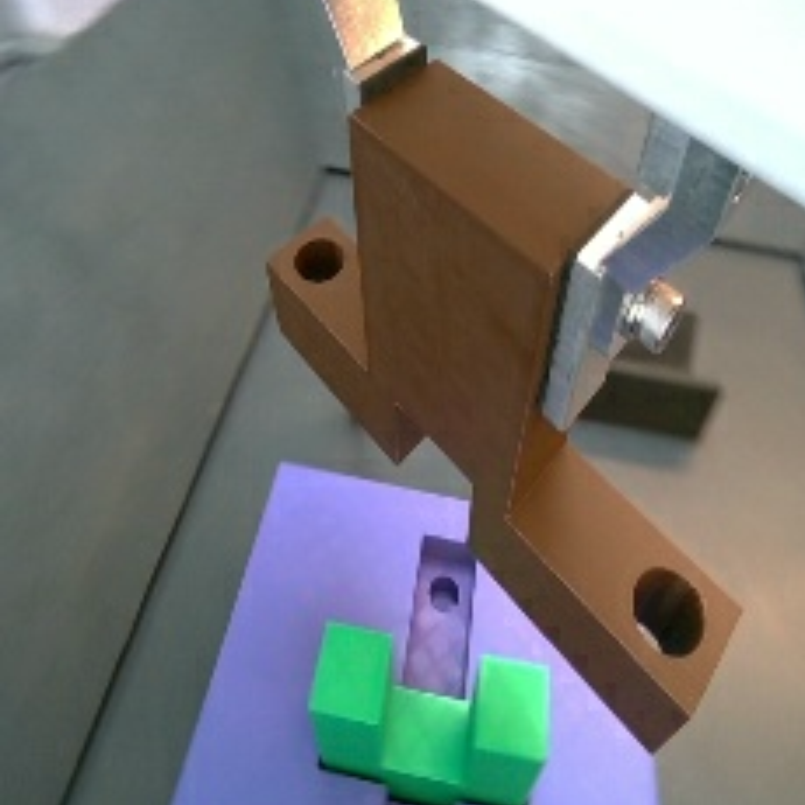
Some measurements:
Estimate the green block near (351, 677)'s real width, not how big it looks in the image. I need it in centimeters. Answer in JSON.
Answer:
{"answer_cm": 3.1}
